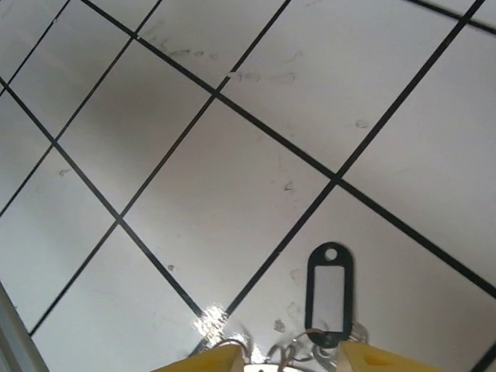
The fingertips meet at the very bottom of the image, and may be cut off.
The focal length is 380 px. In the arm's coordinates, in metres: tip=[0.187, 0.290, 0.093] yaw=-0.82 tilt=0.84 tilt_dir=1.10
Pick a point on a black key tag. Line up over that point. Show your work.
Black key tag: at (329, 306)
Where the gripper would land: (356, 354)
Error right in the image ≈ -0.010 m
Error up in the image ≈ 0.022 m
Image right, in the arm's axes = (cos(yaw), sin(yaw)) = (cos(-0.82), sin(-0.82)) = (0.682, -0.731)
Image up, in the arm's axes = (-sin(yaw), cos(yaw)) = (0.731, 0.682)
Move = error right · image right + error up · image up = -0.010 · (0.682, -0.731) + 0.022 · (0.731, 0.682) = (0.009, 0.022) m
Target = tip + move = (0.187, 0.290) + (0.009, 0.022) = (0.196, 0.312) m
Distance to move = √(0.009² + 0.022²) = 0.024 m
Lined up before the move (within 0.02 m)? 0.024 ≥ 0.02, so no
